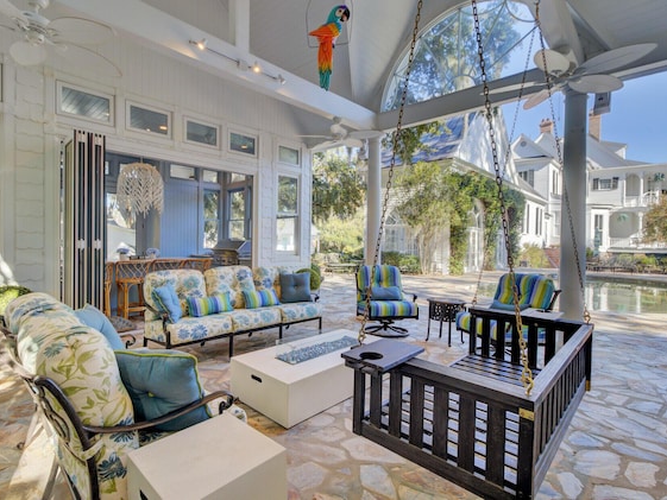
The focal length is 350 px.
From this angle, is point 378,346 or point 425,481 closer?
point 378,346

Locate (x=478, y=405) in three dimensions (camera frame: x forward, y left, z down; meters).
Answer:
(2.35, -0.96, 1.04)

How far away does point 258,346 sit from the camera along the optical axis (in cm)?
436

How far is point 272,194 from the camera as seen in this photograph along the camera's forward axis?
23.2 ft

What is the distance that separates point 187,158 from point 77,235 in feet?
7.13

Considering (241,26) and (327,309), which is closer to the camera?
(241,26)

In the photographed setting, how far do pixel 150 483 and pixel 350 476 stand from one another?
1.21 metres

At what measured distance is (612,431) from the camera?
8.39ft

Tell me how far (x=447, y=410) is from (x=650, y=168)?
18.6 metres

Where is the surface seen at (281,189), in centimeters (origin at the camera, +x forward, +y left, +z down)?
(733, 112, -128)

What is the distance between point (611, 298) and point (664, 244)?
6617mm

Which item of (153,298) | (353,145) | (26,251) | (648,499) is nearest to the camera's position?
(648,499)

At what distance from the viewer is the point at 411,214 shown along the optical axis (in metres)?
11.7

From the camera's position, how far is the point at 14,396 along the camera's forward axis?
2838 millimetres

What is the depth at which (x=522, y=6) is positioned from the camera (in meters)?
4.97

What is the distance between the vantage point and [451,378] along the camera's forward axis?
1.32 m

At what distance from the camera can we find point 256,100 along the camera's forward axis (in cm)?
672

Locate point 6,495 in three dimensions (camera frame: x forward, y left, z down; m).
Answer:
(1.75, 1.70, 1.27)

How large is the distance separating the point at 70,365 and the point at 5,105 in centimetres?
448

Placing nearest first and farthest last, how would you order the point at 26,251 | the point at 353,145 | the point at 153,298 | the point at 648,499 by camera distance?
the point at 648,499
the point at 153,298
the point at 26,251
the point at 353,145

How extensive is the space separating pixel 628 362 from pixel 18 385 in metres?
6.22

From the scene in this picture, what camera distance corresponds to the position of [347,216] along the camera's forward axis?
13.4m
